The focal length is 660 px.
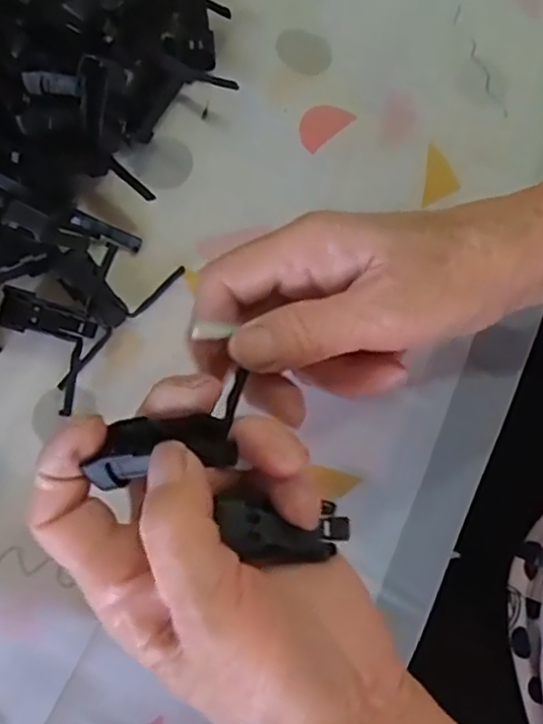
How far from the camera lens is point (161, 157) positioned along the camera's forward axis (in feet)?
1.190

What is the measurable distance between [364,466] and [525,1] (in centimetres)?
27.9

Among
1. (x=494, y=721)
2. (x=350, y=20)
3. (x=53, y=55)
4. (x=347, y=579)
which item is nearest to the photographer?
(x=347, y=579)

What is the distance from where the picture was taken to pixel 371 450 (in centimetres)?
31.5

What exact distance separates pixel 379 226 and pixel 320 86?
16.6 centimetres

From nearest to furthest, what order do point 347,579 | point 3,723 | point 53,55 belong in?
point 347,579 → point 3,723 → point 53,55

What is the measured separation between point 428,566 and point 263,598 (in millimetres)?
141

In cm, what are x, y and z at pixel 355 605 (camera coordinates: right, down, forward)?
(2.8, 8.2, 22.2)

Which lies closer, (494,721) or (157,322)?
(157,322)

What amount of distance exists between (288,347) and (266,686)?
0.108m

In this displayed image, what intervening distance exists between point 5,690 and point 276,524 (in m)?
0.159

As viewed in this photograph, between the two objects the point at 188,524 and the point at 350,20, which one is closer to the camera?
the point at 188,524

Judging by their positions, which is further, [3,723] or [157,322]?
[157,322]

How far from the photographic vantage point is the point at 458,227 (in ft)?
0.766

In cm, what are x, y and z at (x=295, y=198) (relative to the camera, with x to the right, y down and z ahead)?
(1.3, -8.5, 34.2)

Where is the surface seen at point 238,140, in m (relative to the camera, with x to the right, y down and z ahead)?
(-0.018, -0.120, 0.356)

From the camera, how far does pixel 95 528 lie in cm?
21.6

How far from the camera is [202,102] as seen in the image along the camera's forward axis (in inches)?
14.54

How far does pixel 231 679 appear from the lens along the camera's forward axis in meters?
0.181

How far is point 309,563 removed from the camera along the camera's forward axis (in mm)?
227

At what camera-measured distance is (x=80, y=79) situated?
12.66 inches

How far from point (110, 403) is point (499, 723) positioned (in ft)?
1.117

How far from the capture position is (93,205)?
0.357 m
